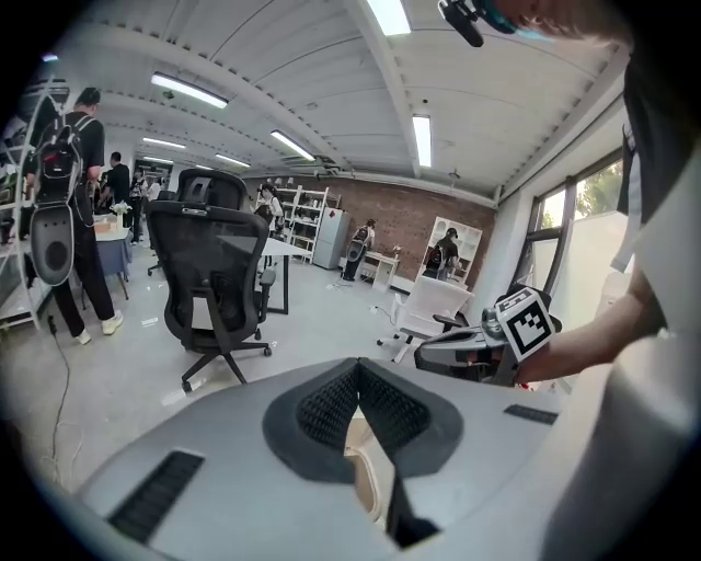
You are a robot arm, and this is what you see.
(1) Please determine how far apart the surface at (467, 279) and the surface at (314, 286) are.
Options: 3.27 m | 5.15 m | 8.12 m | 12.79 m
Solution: 3.27 m
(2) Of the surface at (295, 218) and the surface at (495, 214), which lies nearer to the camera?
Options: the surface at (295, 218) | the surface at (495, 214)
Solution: the surface at (495, 214)
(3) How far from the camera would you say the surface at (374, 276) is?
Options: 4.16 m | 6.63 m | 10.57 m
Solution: 4.16 m
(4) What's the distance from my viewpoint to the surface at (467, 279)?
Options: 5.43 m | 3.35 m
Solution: 3.35 m
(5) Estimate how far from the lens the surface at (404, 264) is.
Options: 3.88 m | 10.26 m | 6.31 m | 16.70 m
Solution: 3.88 m
